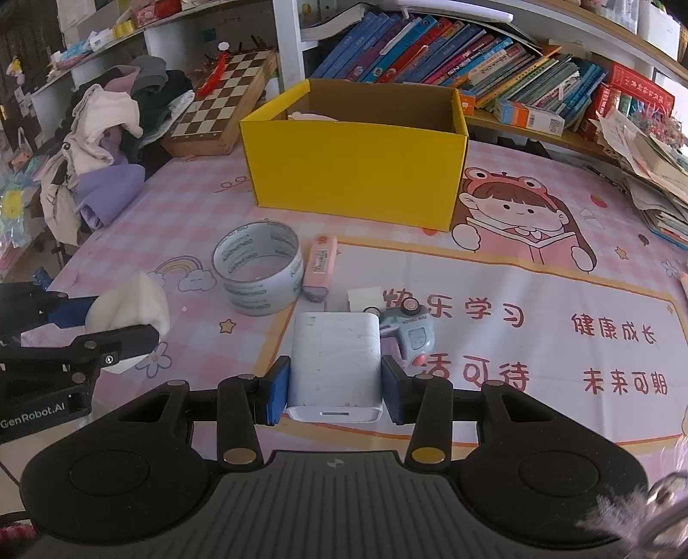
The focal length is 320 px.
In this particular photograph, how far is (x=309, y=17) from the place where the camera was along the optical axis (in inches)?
21.95

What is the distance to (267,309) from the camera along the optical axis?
277 millimetres

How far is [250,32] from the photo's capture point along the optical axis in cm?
68.9

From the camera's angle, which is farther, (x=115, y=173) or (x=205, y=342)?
(x=115, y=173)

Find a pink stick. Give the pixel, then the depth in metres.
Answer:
[320, 267], 0.296 metres

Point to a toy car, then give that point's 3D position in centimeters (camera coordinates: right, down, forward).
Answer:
(409, 331), at (5.4, 3.1, 22.0)

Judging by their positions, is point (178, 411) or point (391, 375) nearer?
point (178, 411)

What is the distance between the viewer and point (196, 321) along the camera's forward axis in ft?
0.926

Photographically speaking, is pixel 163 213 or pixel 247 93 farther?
pixel 247 93

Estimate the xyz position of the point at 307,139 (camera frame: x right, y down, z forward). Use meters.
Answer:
(-0.026, -0.150, 0.304)

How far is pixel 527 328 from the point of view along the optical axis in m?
0.254

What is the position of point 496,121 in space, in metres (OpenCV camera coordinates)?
(0.317, -0.321, 0.504)

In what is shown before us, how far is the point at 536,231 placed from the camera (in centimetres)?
34.0

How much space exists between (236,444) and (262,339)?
8.24 inches

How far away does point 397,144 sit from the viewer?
28.2cm

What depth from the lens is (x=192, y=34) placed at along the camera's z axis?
67.0 cm

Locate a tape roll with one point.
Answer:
(258, 271)

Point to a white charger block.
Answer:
[336,357]

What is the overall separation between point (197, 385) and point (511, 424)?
0.239 metres

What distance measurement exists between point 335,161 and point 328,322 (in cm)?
22.6

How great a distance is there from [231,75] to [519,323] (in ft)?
2.156
